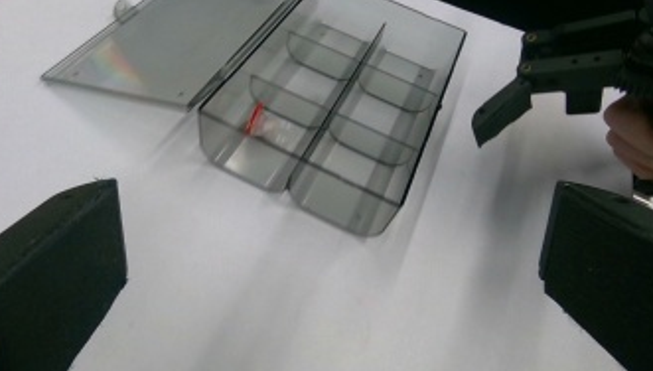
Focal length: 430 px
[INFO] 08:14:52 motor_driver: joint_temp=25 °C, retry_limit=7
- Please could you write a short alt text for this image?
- An open, see-through compartment case on a white table, viewed between two black gripper fingers.
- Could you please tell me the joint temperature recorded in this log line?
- 25 °C
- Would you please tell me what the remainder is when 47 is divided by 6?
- The remainder is 5, since 6 times 7 is 42 and 47 minus 42 is 5.
- What's the range from the camera to the box @ [330, 115]? Answer in inches.
- I'd estimate 11.1 inches.
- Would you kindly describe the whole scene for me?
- A transparent, smoky grey case with several compartments sits open on a white surface, with a small bag with a red strip in one of its compartments. Two dark gripper fingers reach in from the lower corners. At the upper right there is another black mechanical gripper, with part of a hand beside it.
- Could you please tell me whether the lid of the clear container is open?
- Yes, it's open.
